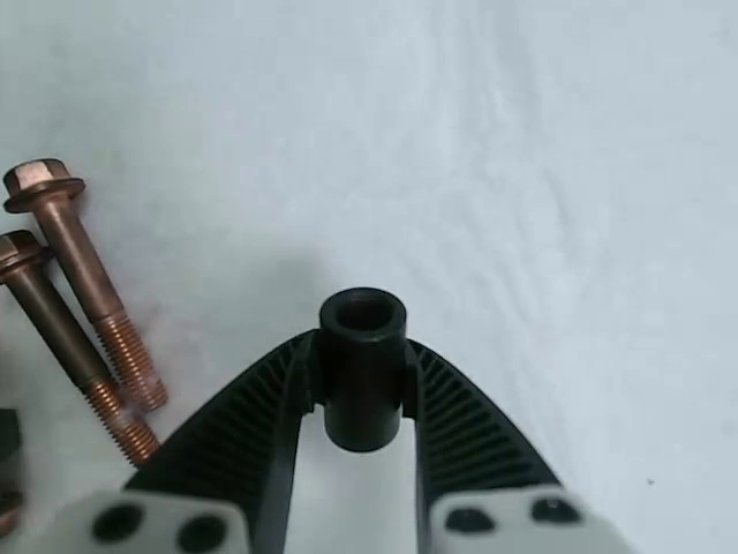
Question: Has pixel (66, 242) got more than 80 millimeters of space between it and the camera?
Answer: Yes

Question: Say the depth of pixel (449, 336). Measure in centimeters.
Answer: Roughly 15 centimeters

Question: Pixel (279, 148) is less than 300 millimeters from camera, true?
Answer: Yes

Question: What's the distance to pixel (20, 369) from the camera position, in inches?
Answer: Roughly 6 inches

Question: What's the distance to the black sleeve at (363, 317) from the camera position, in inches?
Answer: Roughly 5 inches

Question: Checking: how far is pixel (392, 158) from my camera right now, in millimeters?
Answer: Roughly 145 millimeters

